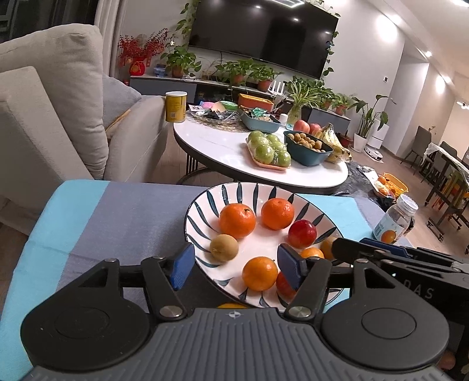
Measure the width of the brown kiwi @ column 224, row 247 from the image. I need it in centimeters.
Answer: 2.7cm
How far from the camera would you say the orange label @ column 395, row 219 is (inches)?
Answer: 10.8in
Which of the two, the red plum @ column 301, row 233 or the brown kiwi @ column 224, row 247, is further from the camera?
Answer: The red plum
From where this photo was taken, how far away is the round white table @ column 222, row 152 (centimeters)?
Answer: 69.1cm
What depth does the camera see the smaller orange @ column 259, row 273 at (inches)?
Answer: 7.0in
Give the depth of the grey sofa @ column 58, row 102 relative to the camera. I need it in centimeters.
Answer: 26.4cm
